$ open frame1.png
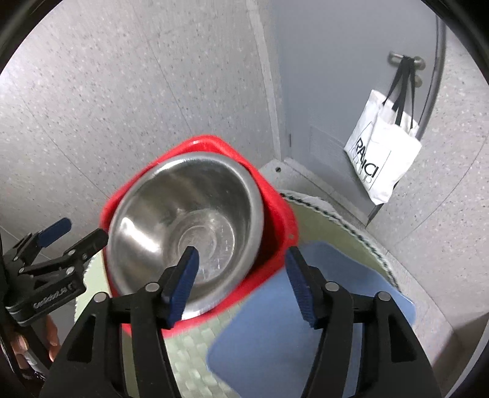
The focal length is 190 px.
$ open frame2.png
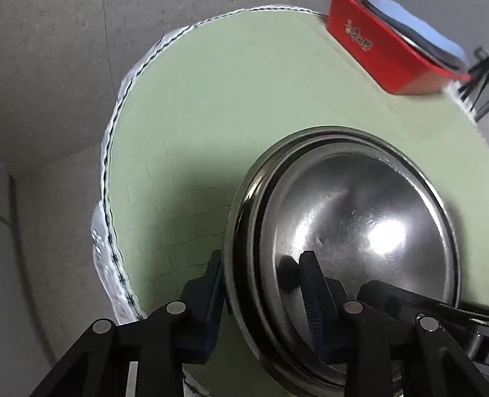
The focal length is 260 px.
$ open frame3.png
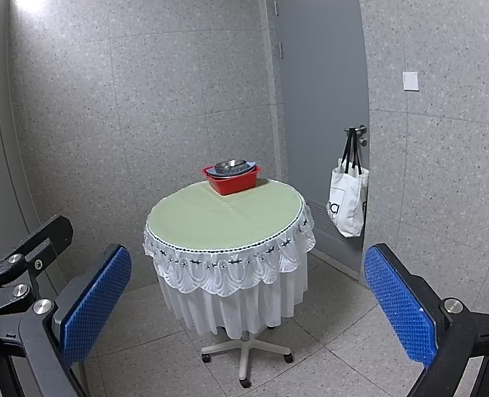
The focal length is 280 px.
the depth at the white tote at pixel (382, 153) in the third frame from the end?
Relative to the camera, the white tote at pixel (382, 153) in the third frame from the end sits at a depth of 54.2 cm.
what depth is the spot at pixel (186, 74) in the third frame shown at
The distance between the lens and the spot at pixel (186, 74) in the third frame shown is 170.8 cm.
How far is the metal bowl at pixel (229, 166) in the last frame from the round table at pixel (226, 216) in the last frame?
The round table at pixel (226, 216) in the last frame lies at a distance from the metal bowl at pixel (229, 166) in the last frame of about 28.7 cm.
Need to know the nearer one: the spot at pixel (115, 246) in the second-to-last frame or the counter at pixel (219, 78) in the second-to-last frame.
Out of the spot at pixel (115, 246) in the second-to-last frame and the counter at pixel (219, 78) in the second-to-last frame, closest to the camera is the spot at pixel (115, 246) in the second-to-last frame.
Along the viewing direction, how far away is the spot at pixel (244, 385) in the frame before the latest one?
The spot at pixel (244, 385) in the frame before the latest one has a depth from the camera of 12.1 cm.
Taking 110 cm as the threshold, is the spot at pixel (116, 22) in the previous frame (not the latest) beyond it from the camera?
nope
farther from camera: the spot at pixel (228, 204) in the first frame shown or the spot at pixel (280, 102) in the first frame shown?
Looking at the spot at pixel (228, 204) in the first frame shown and the spot at pixel (280, 102) in the first frame shown, the one further back is the spot at pixel (280, 102) in the first frame shown.
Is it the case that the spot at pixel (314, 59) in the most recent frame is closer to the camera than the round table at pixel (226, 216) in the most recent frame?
nope
